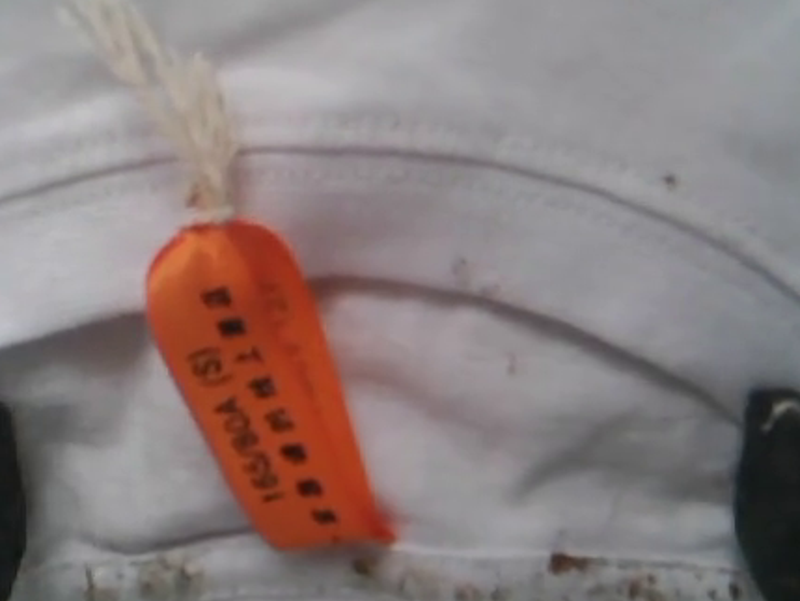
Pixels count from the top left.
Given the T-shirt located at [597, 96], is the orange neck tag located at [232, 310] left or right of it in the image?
left
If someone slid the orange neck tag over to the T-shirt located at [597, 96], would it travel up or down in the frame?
up
